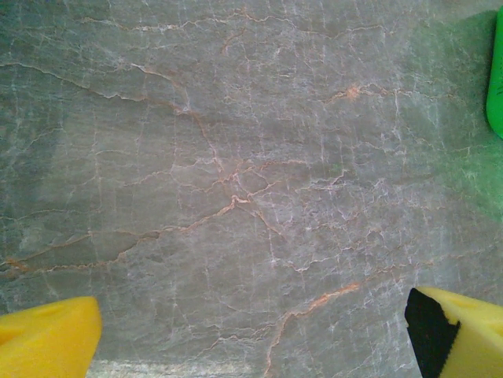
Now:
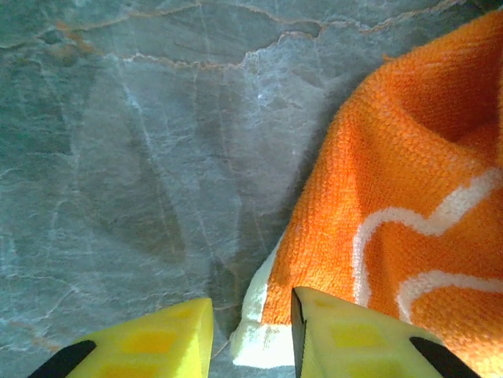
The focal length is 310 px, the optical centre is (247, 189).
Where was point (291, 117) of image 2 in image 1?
[148, 281]
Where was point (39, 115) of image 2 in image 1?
out of view
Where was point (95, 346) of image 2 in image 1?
on the gripper
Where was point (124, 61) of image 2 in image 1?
[47, 271]
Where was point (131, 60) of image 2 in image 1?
[52, 270]
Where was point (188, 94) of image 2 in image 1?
[86, 281]
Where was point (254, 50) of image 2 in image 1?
[123, 251]
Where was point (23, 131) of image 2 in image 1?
out of view
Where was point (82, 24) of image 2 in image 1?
[23, 256]
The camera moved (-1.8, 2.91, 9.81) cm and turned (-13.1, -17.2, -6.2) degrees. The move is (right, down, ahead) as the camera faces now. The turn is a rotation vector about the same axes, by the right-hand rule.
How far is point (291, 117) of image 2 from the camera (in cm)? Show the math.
In image 1: (148, 281)
Lens distortion: small
Corrected for the turn = (148, 281) rotated by (13.1, 17.2, 6.2) degrees = (241, 199)
Disparity in y = 199 - 117 = 82 px
Pixels from centre = 199 - 189 = 10 px
Depth = (focal length × move down - pixels from centre × move ahead) / disparity = (310 × 2.91 - 10 × 9.81) / 82 = (902.1 - 98.1) / 82 = 804 / 82 = 9.8 cm
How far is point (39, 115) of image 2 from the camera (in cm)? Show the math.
In image 1: out of view, so can't triangulate
Depth by eye ≈ 8.3 cm
